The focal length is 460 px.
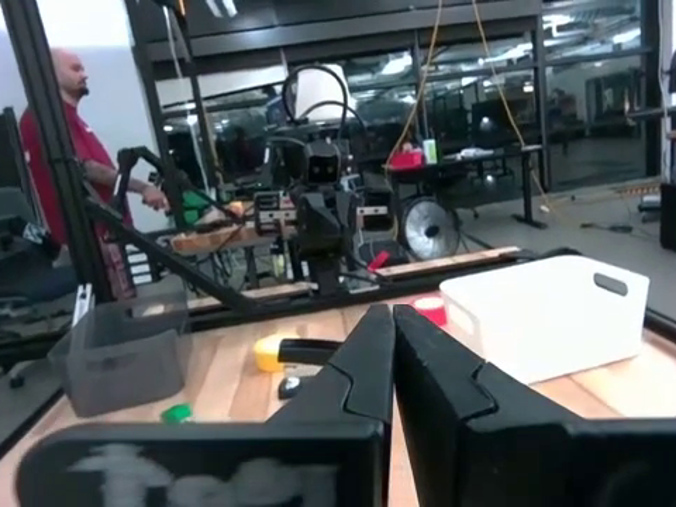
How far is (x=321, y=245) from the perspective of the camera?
735mm

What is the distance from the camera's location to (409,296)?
762mm

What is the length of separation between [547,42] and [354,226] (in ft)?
16.099

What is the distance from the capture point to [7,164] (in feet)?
11.229

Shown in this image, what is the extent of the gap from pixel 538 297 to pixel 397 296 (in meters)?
0.248

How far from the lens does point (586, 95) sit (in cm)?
466.0

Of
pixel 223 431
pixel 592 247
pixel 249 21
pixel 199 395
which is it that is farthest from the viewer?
pixel 249 21

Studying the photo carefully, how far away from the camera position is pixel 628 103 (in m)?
4.730

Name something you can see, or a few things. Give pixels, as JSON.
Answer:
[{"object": "person", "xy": [82, 138]}]

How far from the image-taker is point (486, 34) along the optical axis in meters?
4.442

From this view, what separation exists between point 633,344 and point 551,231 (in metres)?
4.000

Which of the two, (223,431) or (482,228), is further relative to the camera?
(482,228)

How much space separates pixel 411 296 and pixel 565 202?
4.851 metres

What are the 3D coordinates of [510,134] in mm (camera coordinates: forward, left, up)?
(4688, -1798, 1240)

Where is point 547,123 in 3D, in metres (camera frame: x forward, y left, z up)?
(4.697, -2.195, 1.367)

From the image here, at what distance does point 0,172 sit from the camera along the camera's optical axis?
3.411m

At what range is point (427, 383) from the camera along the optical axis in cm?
7.6

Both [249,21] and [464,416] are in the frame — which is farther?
[249,21]
